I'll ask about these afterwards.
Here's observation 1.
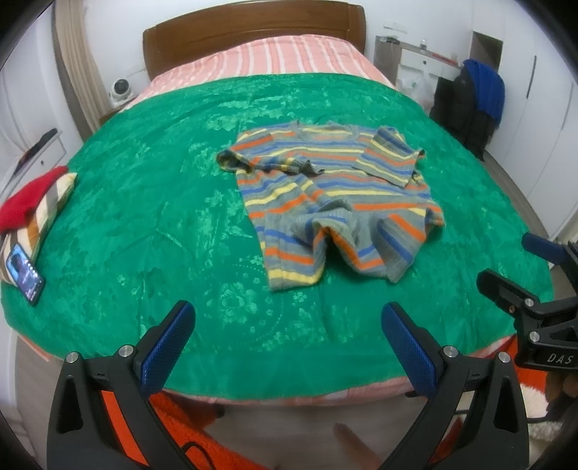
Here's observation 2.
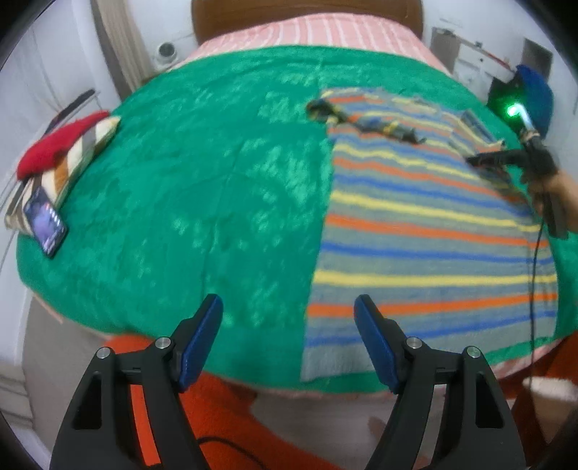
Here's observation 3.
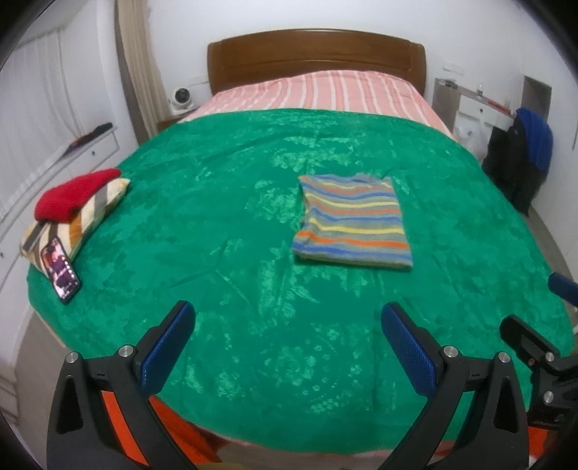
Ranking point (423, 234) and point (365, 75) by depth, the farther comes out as point (365, 75).
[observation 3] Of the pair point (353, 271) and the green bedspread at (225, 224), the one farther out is the green bedspread at (225, 224).
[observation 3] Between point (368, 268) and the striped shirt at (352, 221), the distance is 8.6 cm.
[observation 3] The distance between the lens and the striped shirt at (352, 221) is 36.2 cm.
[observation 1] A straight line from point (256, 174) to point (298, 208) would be 11.5 cm long.
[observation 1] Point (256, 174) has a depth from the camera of 37.0 cm.
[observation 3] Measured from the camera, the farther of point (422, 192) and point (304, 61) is point (304, 61).
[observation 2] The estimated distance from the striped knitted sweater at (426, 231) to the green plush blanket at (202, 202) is 25.0 cm.
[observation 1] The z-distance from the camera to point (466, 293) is 24.3 cm.
